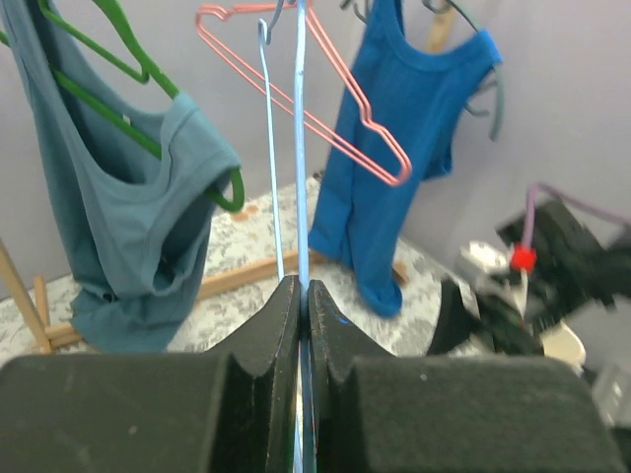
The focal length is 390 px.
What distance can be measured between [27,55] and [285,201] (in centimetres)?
57.5

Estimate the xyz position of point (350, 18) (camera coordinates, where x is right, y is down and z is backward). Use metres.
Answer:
(0.091, -0.472, -0.816)

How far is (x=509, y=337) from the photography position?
376mm

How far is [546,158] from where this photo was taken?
0.632 m

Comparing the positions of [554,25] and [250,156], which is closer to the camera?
[554,25]

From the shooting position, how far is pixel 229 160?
328mm

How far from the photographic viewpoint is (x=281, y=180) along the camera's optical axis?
963 mm

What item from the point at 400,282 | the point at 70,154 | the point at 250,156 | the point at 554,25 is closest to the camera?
the point at 70,154

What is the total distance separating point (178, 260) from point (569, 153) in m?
0.606

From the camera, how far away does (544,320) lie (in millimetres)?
385

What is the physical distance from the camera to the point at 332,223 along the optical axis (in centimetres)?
74.0

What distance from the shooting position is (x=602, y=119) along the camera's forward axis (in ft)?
1.824

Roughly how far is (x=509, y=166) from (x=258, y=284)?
19.61 inches

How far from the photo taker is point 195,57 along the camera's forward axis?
0.644 meters

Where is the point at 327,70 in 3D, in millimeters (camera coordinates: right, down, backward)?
(46, -387, -879)

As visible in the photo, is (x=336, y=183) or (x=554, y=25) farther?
(x=336, y=183)

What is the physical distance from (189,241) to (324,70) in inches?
24.16
